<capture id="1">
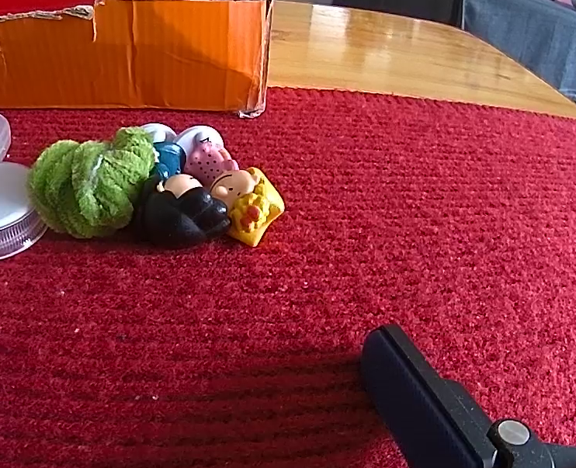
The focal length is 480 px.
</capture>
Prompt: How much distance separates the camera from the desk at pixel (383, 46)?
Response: 38.3 centimeters

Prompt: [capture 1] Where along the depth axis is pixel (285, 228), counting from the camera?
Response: 15.7 centimeters

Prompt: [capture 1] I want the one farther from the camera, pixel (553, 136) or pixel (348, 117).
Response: pixel (553, 136)

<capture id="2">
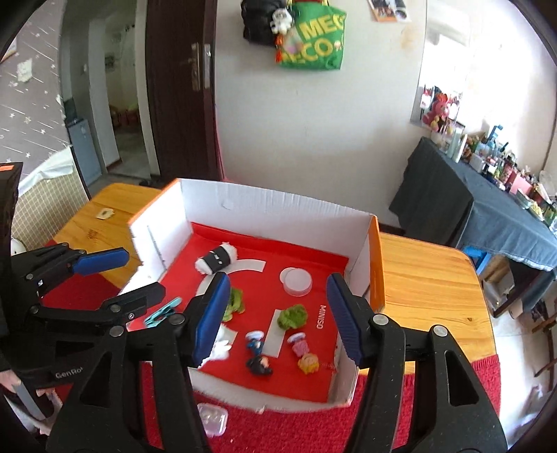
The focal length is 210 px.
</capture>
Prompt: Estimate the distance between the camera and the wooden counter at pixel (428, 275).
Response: 31.1 centimeters

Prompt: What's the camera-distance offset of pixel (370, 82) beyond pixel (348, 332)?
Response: 81.7 centimeters

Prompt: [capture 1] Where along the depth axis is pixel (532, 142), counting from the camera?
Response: 26.3 centimeters

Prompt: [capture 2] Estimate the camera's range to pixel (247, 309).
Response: 25.9 centimeters

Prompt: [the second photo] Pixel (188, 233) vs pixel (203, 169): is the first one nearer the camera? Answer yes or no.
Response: yes

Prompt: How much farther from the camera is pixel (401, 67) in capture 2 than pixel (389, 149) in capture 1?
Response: 55.6 centimeters

